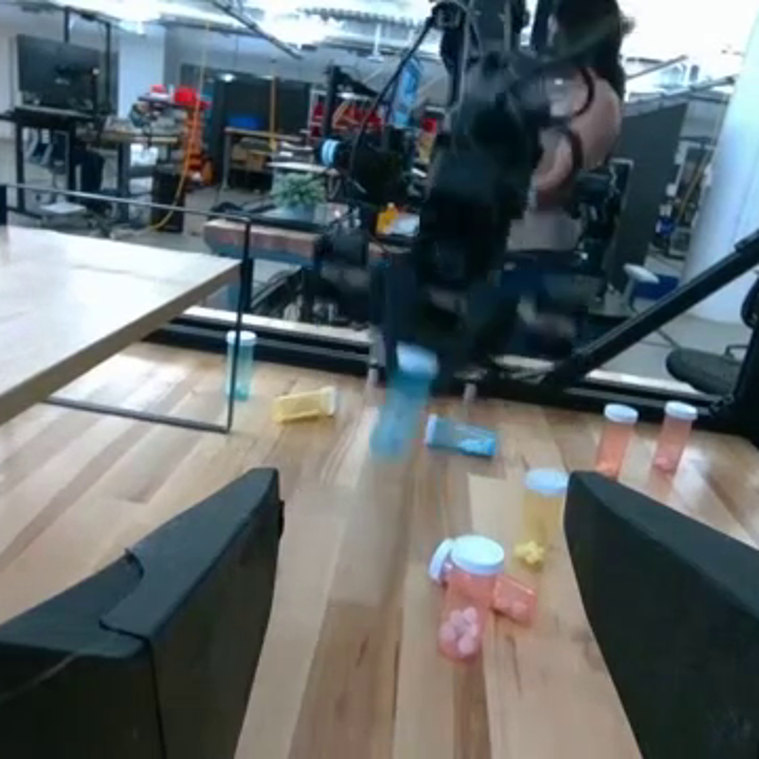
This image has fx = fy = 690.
horizontal and vertical fingertip correction for the white cap at pixel (479, 555) ... 0.04 meters to the right, 0.14 meters down
horizontal and vertical fingertip correction for the pink-red bottle at pixel (511, 604) ... 0.07 meters to the right, 0.20 meters down
fingers to the white cap at pixel (479, 555) forward along the tool axis ... 0.20 meters
the pink-red bottle at pixel (511, 604) forward separation from the gripper tips along the approach axis ... 0.23 meters
